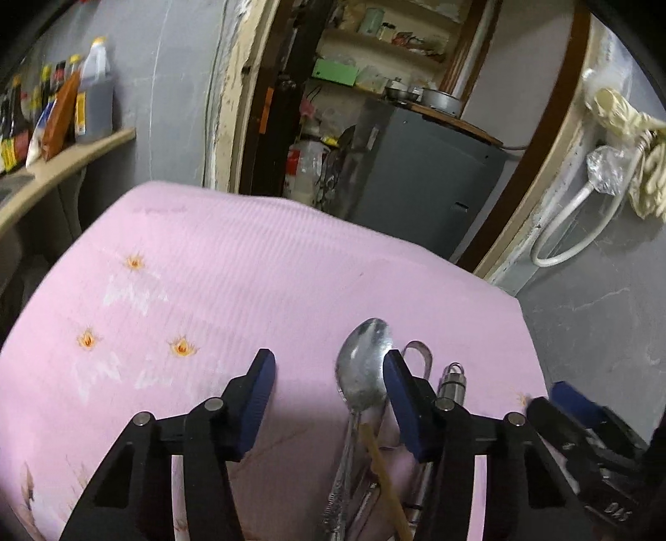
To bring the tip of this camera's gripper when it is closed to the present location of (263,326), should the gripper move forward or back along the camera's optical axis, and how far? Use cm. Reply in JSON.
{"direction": "forward", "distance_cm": 1.9}

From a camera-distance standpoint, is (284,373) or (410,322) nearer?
(284,373)

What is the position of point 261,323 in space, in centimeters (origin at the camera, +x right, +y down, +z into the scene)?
(-4.1, 2.0, 15.0)

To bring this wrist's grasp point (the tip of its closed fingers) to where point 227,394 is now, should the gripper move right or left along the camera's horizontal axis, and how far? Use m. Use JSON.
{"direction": "left", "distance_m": 0.038}

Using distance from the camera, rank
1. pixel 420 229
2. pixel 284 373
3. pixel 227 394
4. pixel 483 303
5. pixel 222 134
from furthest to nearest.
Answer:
pixel 420 229 → pixel 222 134 → pixel 483 303 → pixel 284 373 → pixel 227 394

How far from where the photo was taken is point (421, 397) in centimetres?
8.5

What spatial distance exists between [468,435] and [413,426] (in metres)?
0.020

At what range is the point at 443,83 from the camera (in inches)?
42.79

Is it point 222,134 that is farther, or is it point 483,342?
point 222,134

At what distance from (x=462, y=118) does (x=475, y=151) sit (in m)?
0.692

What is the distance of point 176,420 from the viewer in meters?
0.071

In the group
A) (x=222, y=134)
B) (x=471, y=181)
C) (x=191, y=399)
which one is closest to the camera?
(x=191, y=399)

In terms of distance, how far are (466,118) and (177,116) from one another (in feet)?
4.640

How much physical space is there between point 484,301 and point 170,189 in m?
0.343

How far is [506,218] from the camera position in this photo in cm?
54.4

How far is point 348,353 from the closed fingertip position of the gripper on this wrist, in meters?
0.021

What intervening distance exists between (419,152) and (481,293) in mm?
669

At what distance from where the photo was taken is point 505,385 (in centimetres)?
17.3

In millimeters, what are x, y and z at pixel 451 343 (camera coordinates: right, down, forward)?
(98, 43, 186)

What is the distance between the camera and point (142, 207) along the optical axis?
0.175 meters

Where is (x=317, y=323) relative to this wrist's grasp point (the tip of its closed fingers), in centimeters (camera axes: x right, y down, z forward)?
(-0.7, -1.4, 3.2)

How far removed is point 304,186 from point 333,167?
200mm

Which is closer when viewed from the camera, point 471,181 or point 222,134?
point 222,134

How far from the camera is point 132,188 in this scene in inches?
18.00

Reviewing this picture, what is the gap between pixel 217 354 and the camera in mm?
129

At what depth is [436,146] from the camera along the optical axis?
69.5 cm

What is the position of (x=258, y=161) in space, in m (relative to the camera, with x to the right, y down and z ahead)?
(-0.364, -0.661, 1.162)
